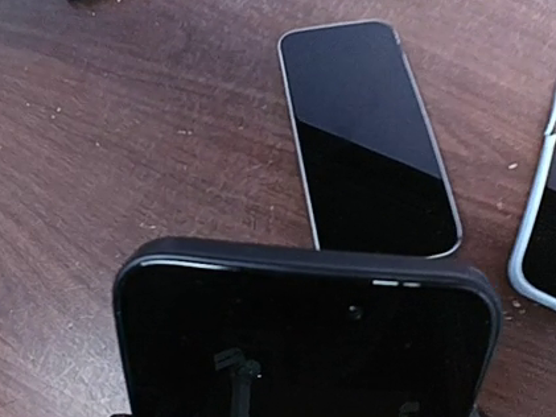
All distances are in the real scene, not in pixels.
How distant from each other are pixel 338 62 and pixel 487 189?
10.8 centimetres

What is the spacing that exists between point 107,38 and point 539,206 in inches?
11.15

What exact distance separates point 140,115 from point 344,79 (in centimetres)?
11.9

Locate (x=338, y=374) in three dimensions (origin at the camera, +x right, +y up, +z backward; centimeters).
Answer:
(1.1, -3.0, -7.8)

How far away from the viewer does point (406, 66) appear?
238 millimetres

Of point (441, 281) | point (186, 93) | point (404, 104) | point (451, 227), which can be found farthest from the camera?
point (186, 93)

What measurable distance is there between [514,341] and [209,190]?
0.175m

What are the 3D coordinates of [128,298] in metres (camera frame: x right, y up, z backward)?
(-0.027, -0.016, -0.077)

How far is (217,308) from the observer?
0.075m

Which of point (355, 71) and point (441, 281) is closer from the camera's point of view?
point (441, 281)

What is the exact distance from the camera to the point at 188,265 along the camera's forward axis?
7.3 centimetres

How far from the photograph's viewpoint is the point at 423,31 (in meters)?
0.253

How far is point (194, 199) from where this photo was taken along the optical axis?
23.3 centimetres

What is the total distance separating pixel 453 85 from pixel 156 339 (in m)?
0.225

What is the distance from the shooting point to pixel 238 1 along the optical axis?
10.70 inches

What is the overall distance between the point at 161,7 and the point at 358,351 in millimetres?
275

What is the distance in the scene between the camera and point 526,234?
0.201 metres

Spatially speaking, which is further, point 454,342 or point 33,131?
point 33,131

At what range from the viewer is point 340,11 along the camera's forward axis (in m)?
0.262

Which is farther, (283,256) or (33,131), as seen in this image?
(33,131)

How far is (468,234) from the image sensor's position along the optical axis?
0.702 ft

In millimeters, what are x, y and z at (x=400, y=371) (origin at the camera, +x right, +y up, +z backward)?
(22, -30, -76)

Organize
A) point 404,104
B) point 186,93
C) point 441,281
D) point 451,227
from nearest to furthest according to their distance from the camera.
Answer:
point 441,281
point 451,227
point 404,104
point 186,93
